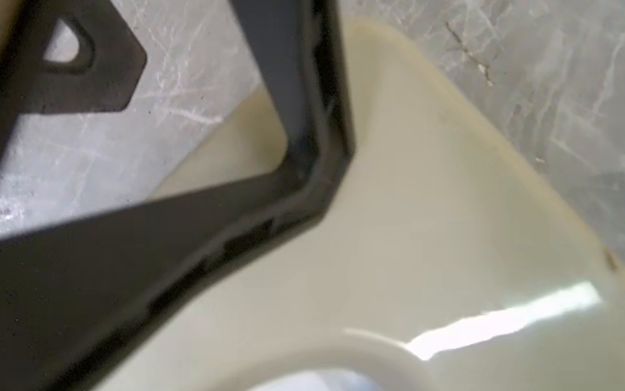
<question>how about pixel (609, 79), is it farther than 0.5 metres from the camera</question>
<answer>no</answer>
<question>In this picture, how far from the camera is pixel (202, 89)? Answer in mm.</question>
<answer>Approximately 184 millimetres.</answer>
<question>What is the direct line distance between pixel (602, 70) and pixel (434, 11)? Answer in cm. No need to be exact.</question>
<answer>That's roughly 7 centimetres.</answer>
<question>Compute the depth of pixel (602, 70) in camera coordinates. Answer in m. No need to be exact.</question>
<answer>Pixel (602, 70) sits about 0.21 metres away.</answer>
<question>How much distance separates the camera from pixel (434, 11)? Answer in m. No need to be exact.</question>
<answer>About 0.20 metres.</answer>
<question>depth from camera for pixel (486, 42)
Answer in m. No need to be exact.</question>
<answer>I'd estimate 0.20 metres.</answer>
